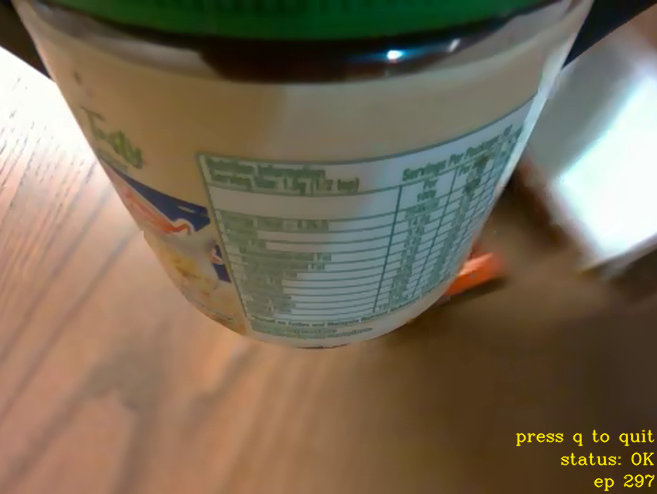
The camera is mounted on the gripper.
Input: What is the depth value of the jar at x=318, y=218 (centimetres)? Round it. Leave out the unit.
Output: 6
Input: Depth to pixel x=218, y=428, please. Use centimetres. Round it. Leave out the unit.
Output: 18
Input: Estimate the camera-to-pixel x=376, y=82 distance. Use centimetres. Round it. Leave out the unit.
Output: 5
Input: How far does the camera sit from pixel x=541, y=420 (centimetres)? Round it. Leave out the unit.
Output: 16
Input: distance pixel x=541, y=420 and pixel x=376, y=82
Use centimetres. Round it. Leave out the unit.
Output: 16
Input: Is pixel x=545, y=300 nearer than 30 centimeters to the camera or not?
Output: Yes.
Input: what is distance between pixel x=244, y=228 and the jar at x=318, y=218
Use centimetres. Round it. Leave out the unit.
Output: 1
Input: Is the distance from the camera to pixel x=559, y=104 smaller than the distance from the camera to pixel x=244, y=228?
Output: No.
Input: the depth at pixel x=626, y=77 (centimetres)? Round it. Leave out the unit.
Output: 16
